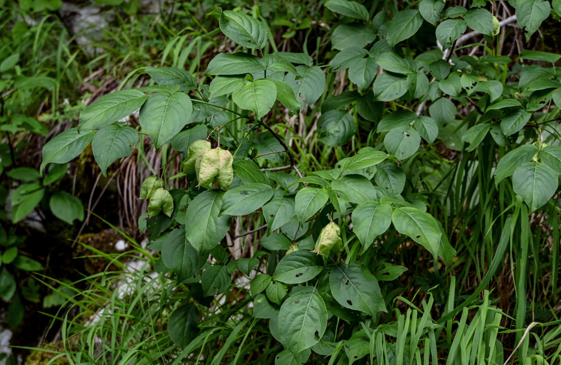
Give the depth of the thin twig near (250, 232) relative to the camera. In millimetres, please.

~738mm

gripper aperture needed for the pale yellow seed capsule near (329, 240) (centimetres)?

~3cm

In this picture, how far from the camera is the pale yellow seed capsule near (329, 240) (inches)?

~23in

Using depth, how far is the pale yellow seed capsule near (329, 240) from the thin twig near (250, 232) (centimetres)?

~18cm

